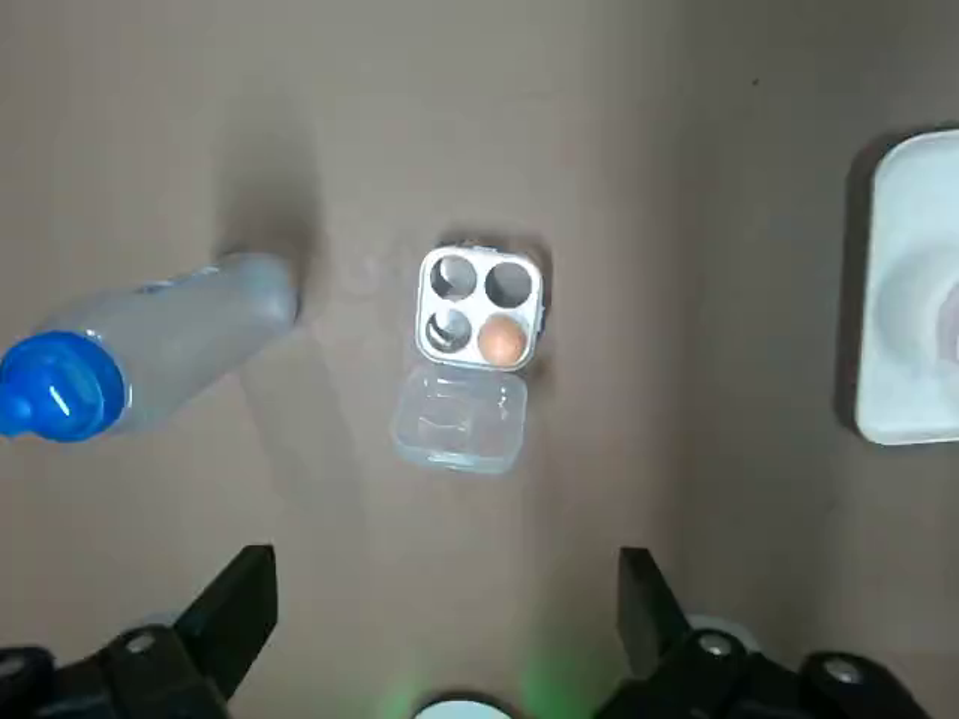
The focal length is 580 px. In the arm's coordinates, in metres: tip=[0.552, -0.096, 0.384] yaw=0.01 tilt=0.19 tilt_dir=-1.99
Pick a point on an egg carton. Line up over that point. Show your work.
Egg carton: pixel (471, 285)
Where the gripper would land: (513, 300)
Error right in the picture ~ -0.037 m
Error up in the picture ~ 0.013 m
Picture right, in the arm's axes = (cos(yaw), sin(yaw)) = (cos(0.01), sin(0.01)) = (1.000, 0.010)
Picture up, in the arm's axes = (-sin(yaw), cos(yaw)) = (-0.010, 1.000)
Move = error right * picture right + error up * picture up = -0.037 * (1.000, 0.010) + 0.013 * (-0.010, 1.000) = (-0.037, 0.013) m
Goal = tip + move = (0.552, -0.096) + (-0.037, 0.013) = (0.515, -0.083) m
Length of the move = sqrt((-0.037)**2 + 0.013**2) = 0.039 m
Lined up to begin with (within 0.02 m)? 0.039 >= 0.02, so no
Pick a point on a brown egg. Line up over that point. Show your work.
Brown egg: pixel (501, 340)
Where the gripper would land: (513, 300)
Error right in the picture ~ -0.008 m
Error up in the picture ~ -0.027 m
Picture right, in the arm's axes = (cos(yaw), sin(yaw)) = (cos(0.01), sin(0.01)) = (1.000, 0.010)
Picture up, in the arm's axes = (-sin(yaw), cos(yaw)) = (-0.010, 1.000)
Move = error right * picture right + error up * picture up = -0.008 * (1.000, 0.010) + (-0.027) * (-0.010, 1.000) = (-0.008, -0.027) m
Goal = tip + move = (0.552, -0.096) + (-0.008, -0.027) = (0.544, -0.123) m
Length of the move = sqrt((-0.008)**2 + (-0.027)**2) = 0.028 m
Lined up to begin with (within 0.02 m)? 0.028 >= 0.02, so no
